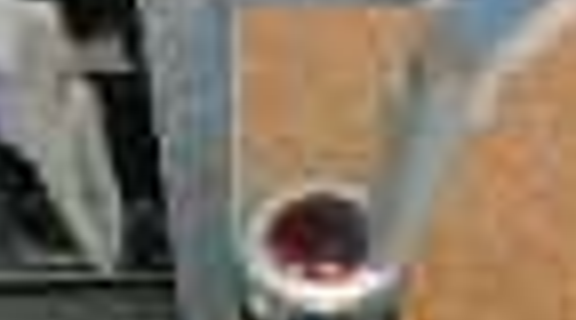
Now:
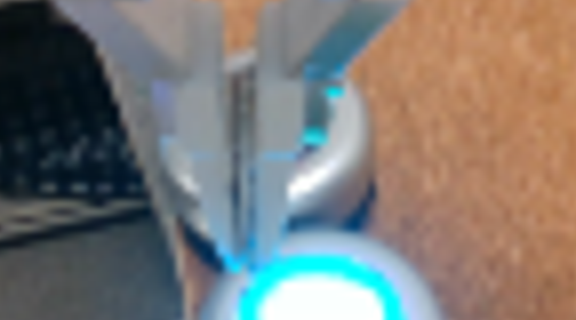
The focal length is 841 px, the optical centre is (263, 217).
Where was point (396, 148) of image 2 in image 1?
[422, 276]
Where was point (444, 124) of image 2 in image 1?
[464, 265]
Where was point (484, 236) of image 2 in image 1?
out of view
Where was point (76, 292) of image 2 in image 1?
out of view
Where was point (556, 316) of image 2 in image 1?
out of view
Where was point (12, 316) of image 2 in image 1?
out of view
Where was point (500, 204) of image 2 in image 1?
out of view
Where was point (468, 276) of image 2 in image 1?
out of view
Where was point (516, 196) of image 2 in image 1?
out of view
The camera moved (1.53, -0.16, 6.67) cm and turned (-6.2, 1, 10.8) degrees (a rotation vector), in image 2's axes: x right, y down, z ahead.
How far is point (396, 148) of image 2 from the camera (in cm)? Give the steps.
Match in image 1: (422, 276)
Lens distortion: small
Corrected for the turn = (422, 276) rotated by (6.2, -1, -10.8) degrees = (407, 156)
Shift in x = 407 − 396 = 11 px
Pixels from centre = 407 − 263 = 144 px
Depth = (focal length × move right − pixels from centre × move ahead) / shift = (841 × 1.53 − 144 × 6.67) / 11 = (1286.73 − 960.48) / 11 = 326.25 / 11 = 29.7 cm
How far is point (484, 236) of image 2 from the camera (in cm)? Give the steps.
Match in image 1: out of view, so can't triangulate
Depth by eye ≈ 26.8 cm
